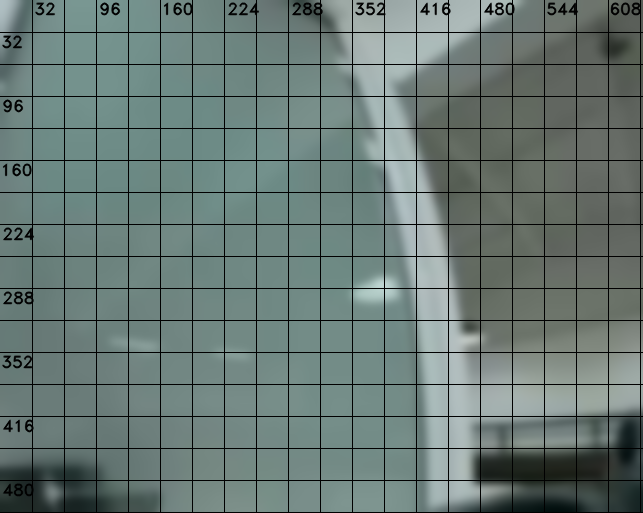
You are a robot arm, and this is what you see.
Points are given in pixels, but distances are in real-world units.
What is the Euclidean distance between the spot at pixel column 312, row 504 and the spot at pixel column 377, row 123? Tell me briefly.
They're about 101.2 cm apart.
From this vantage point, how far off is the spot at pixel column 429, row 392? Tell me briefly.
That's 86.0 cm.
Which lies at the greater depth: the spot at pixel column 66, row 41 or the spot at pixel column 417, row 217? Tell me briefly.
I think the spot at pixel column 417, row 217.
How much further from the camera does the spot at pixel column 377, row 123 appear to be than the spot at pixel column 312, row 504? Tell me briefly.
64.5 cm behind.
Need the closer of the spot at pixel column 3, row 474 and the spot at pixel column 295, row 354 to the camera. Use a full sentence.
The closer one is the spot at pixel column 3, row 474.
